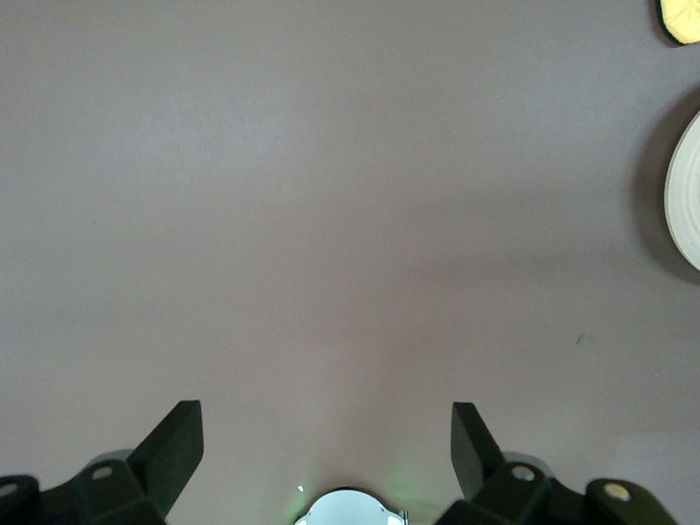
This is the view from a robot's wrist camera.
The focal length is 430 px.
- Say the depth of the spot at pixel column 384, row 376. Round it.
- Roughly 0.67 meters.
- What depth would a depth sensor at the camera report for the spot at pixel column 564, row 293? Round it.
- The spot at pixel column 564, row 293 sits about 0.63 meters away.
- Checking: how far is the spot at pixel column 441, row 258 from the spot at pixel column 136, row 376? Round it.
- That's roughly 0.52 meters.
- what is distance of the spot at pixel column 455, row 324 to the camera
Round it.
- Maybe 0.64 meters.
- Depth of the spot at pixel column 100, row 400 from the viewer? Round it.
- Roughly 0.69 meters from the viewpoint.
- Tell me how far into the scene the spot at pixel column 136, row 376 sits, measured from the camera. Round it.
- Estimated at 0.68 meters.
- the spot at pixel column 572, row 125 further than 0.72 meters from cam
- Nope.
